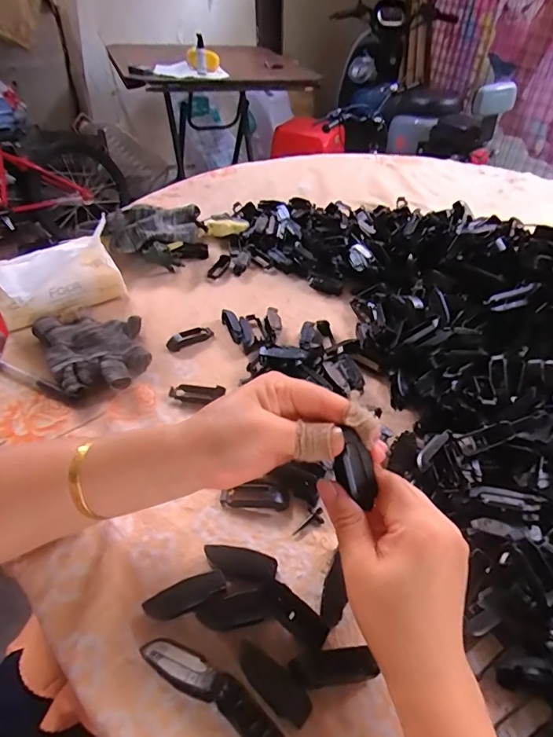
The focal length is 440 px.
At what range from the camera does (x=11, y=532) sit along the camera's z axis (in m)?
0.296

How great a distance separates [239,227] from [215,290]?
151 mm

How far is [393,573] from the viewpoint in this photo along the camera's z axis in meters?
0.233

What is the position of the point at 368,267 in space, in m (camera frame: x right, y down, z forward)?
(0.123, -0.136, 0.592)

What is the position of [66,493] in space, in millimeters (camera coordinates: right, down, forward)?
(-142, 84, 298)

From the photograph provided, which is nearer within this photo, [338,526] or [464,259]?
[338,526]

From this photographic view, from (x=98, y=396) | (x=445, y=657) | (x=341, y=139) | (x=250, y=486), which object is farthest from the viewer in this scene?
(x=341, y=139)

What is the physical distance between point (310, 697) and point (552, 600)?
6.74 inches

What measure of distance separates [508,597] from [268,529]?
0.584ft

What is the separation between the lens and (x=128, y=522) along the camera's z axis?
13.68 inches

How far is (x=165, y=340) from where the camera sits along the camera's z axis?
19.44 inches

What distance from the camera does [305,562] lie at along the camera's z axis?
0.335 meters

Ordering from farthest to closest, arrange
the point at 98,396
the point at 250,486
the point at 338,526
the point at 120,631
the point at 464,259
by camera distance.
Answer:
the point at 464,259 → the point at 98,396 → the point at 250,486 → the point at 120,631 → the point at 338,526

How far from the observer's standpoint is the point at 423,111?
2.191 metres

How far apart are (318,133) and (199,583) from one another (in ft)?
6.798

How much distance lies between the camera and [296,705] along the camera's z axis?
0.887ft

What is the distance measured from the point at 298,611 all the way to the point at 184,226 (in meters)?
0.492

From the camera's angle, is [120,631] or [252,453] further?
[120,631]

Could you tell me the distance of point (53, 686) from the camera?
0.458 meters

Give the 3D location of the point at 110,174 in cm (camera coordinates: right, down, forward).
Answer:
(-77.7, -90.6, 205.8)

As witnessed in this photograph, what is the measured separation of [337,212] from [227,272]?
0.195 m

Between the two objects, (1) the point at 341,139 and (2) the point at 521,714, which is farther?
(1) the point at 341,139

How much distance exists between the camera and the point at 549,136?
2.149 meters
